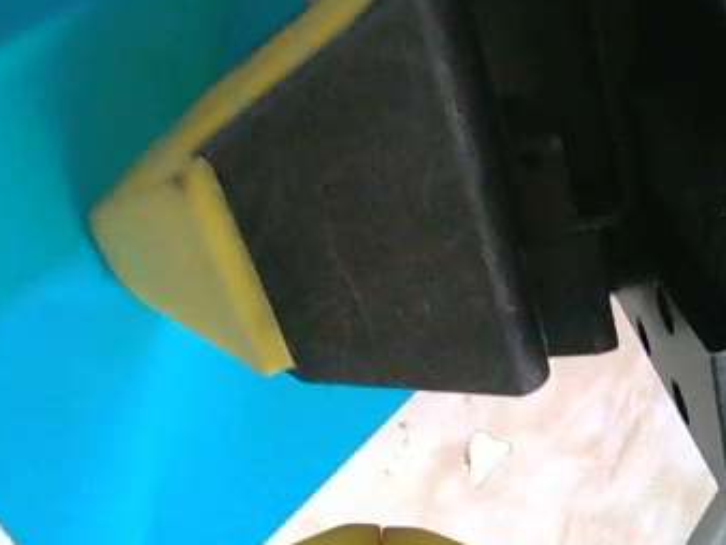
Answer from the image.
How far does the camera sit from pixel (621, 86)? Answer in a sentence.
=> The image puts pixel (621, 86) at a depth of 0.104 meters.
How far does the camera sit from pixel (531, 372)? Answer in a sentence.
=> The image puts pixel (531, 372) at a depth of 0.117 meters.
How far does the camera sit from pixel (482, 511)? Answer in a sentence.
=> The image puts pixel (482, 511) at a depth of 0.212 meters.
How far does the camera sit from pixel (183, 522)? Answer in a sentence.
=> The image puts pixel (183, 522) at a depth of 0.154 meters.
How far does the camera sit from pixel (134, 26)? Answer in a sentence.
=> The image puts pixel (134, 26) at a depth of 0.139 meters.
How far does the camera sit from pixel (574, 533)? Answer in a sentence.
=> The image puts pixel (574, 533) at a depth of 0.242 meters.
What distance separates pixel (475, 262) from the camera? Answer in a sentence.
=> Looking through the camera, pixel (475, 262) is about 0.109 meters away.
